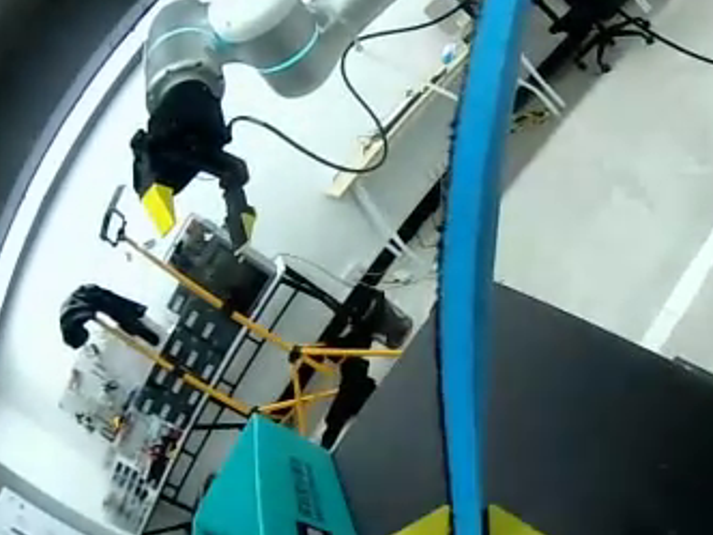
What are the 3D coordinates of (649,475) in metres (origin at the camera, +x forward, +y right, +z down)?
(0.276, 0.229, 0.162)

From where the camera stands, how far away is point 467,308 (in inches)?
2.90

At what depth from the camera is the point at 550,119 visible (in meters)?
2.740

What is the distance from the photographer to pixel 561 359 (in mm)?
446

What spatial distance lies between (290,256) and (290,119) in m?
0.952

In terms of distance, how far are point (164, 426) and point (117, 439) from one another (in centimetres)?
62.6

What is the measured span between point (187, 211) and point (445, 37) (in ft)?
7.123

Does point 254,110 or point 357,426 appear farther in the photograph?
point 254,110

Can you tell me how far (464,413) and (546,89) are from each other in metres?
3.195

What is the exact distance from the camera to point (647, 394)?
0.327 m

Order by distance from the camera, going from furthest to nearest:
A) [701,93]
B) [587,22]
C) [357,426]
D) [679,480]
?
[587,22] > [701,93] > [357,426] > [679,480]

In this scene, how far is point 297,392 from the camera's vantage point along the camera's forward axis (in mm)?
2724

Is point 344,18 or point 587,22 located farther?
point 587,22

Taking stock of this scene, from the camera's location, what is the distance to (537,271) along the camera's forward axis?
188.0 cm

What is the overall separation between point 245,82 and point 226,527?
2777 mm

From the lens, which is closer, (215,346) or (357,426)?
(357,426)

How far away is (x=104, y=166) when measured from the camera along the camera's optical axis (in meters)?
2.767

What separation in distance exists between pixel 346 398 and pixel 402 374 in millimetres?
1874

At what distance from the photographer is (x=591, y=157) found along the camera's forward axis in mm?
2072

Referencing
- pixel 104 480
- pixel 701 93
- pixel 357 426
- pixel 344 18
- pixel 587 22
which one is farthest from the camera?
pixel 104 480

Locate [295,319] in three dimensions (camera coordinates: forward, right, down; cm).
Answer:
(327.9, -45.0, 36.1)

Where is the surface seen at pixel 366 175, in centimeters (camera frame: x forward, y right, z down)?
(313.2, 5.0, -64.5)

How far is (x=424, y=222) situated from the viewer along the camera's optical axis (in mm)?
3327
